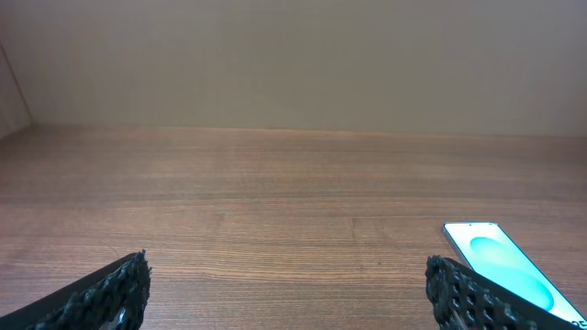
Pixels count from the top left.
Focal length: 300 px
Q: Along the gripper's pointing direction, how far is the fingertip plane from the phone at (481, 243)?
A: 19.5 cm
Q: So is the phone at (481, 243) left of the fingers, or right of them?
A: right
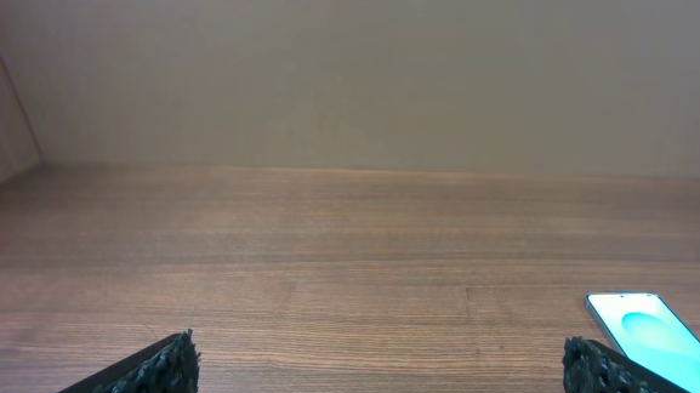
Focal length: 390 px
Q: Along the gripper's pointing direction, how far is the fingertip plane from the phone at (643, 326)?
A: 18.8 cm
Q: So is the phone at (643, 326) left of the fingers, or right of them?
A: right
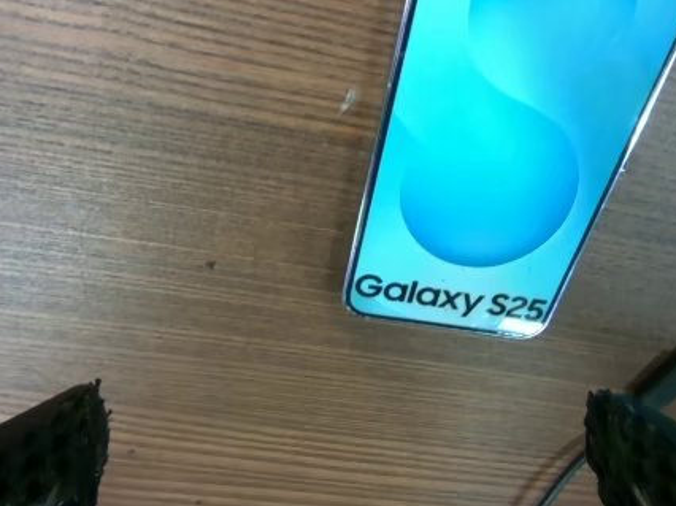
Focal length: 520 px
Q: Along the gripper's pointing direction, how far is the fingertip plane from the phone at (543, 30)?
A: 6.6 cm
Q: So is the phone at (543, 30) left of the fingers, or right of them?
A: right
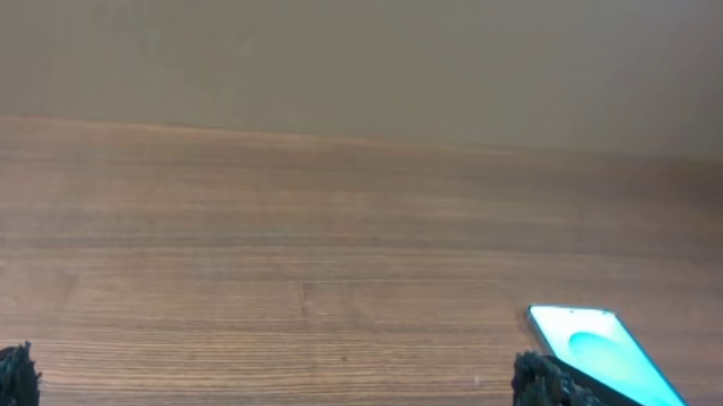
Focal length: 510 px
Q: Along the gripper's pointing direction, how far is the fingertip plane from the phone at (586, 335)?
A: 21.2 cm
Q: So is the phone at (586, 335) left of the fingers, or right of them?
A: right
